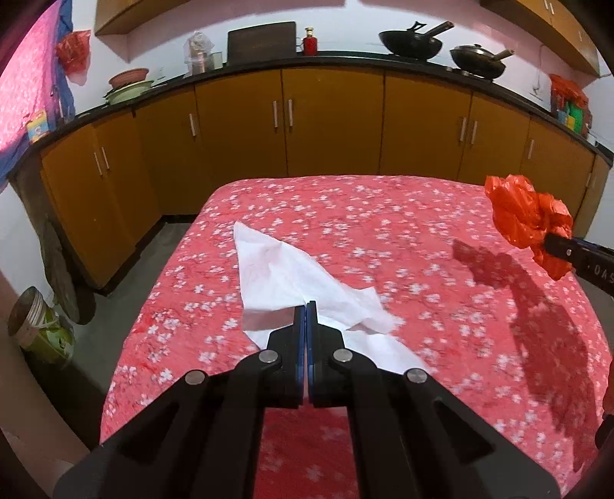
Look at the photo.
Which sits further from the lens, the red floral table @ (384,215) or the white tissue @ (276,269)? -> the red floral table
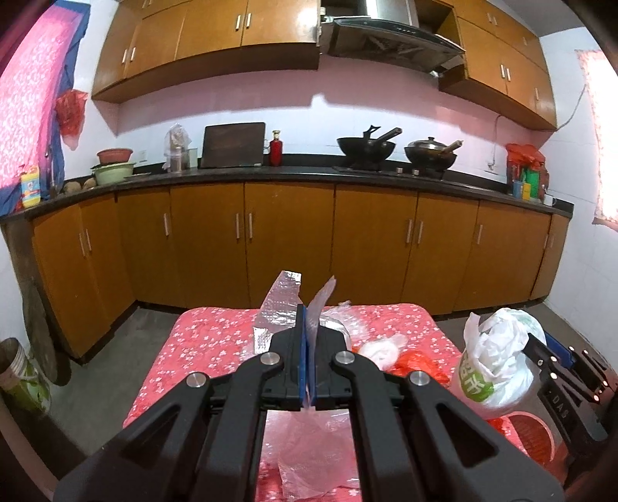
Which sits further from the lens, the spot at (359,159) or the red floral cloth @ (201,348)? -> the spot at (359,159)
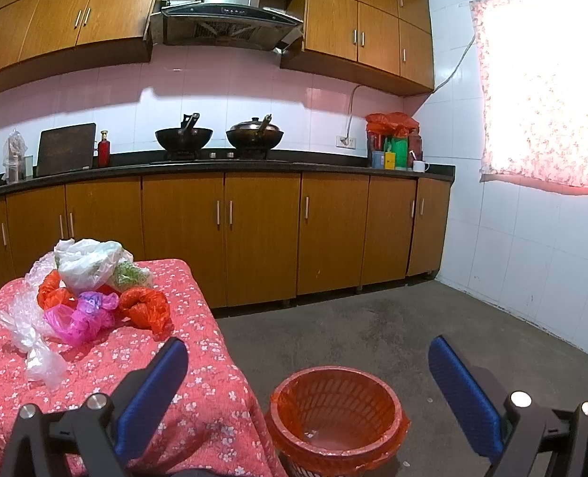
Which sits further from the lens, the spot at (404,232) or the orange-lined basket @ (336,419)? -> the spot at (404,232)
